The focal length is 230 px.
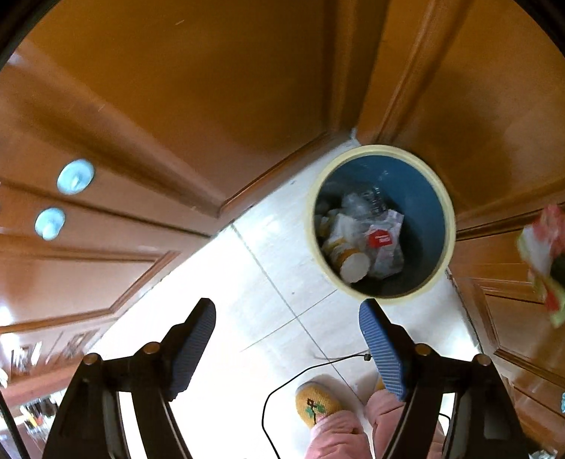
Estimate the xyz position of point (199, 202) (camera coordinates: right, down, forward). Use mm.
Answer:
(-133, -44, 354)

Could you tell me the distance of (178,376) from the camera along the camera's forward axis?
0.213ft

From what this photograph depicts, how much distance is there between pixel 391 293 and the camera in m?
0.321

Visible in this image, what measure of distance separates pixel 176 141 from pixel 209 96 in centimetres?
5.9

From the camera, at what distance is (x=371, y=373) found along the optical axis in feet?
1.567

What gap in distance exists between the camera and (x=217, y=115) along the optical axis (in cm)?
21.8

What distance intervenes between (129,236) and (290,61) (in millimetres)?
303

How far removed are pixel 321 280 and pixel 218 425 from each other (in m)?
0.557

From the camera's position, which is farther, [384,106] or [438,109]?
[384,106]

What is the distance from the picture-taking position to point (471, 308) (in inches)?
15.72

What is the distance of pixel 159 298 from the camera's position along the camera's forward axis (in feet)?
1.850

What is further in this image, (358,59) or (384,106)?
(384,106)

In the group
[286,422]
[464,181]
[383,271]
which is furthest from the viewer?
[286,422]

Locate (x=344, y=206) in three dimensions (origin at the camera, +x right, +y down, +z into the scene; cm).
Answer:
(12.6, -4.8, 46.4)

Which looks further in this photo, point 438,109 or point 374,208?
point 374,208

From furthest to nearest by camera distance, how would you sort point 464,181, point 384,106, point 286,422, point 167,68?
point 286,422
point 384,106
point 464,181
point 167,68

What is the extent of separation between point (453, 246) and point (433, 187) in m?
0.096

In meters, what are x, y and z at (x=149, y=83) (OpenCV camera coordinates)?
(-0.102, -0.115, 0.131)

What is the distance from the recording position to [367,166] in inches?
14.40

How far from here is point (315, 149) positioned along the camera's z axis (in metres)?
0.467

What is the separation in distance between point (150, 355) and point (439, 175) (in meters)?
0.405

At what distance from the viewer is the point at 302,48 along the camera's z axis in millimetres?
188

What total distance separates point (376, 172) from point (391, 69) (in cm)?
18.8
